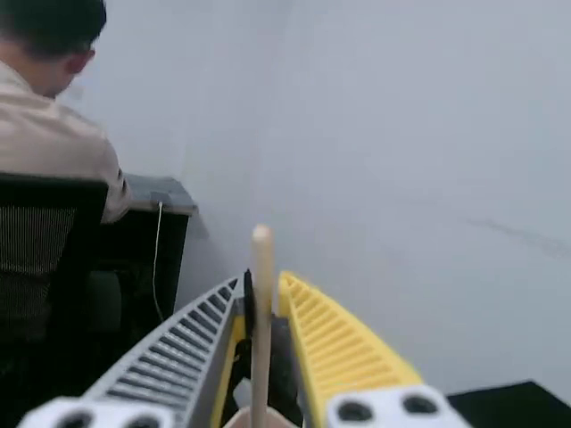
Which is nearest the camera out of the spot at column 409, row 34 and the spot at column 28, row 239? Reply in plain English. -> The spot at column 28, row 239, by the look of it.
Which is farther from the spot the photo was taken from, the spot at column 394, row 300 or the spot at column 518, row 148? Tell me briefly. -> the spot at column 394, row 300
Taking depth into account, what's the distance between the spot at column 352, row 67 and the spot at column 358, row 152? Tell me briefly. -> Estimated: 221mm.
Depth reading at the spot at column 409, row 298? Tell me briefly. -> 866mm from the camera.
